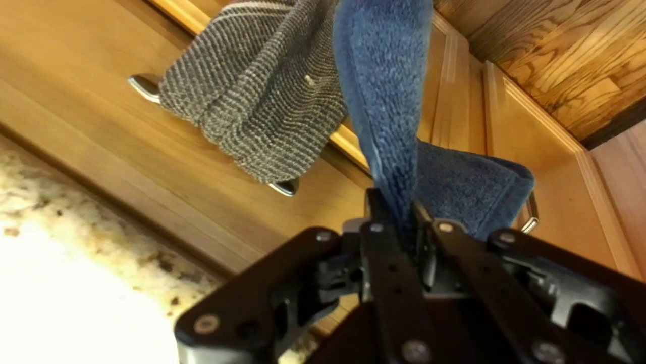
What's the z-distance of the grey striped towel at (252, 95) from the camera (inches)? Roughly 8.8in from the viewpoint.
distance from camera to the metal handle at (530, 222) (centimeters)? Looks like 40.9cm.
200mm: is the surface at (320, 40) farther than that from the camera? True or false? true
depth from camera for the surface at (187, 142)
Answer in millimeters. 229mm or so.
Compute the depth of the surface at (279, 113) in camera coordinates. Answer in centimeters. The camera is 24.3cm from the surface at (279, 113).
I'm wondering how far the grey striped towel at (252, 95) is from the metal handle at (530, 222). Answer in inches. That's roughly 13.5in.
